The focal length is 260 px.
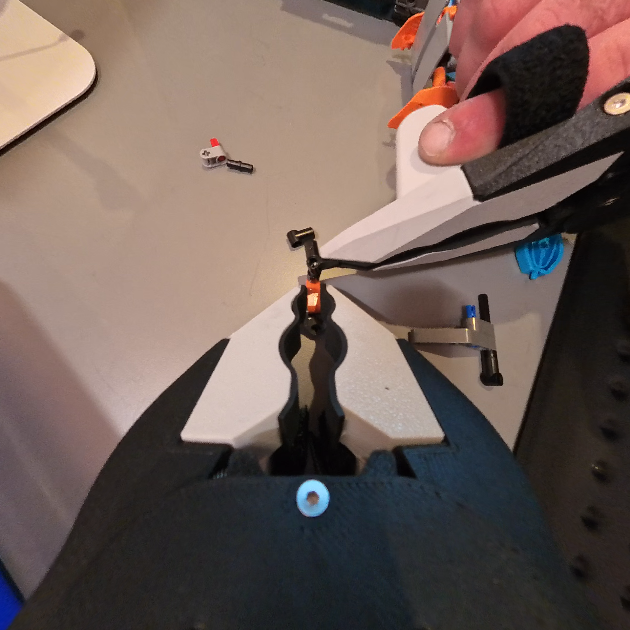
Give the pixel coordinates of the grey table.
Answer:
[170,238]

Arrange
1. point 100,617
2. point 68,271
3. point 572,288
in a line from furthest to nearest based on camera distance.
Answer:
1. point 572,288
2. point 68,271
3. point 100,617

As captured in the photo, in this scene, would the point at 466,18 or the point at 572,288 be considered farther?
the point at 572,288

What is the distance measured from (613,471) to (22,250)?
32.7cm

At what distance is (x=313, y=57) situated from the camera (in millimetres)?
203

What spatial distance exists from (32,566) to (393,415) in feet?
0.560

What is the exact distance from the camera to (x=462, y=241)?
126 mm

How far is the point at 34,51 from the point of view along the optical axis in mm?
175

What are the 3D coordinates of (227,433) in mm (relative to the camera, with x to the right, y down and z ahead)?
(-21, 29, 64)

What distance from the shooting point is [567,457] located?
0.131m

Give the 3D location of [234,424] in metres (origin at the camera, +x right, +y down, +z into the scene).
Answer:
(-0.020, 0.027, 0.066)

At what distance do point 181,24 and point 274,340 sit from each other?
0.263m

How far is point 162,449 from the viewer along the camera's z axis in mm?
61

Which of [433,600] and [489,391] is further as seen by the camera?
[489,391]

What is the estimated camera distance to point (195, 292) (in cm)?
15.0

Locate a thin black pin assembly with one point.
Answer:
(308, 250)

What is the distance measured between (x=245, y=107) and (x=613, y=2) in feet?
0.597

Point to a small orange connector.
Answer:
[312,300]

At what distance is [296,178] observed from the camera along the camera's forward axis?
0.576ft

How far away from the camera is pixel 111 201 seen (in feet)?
0.521
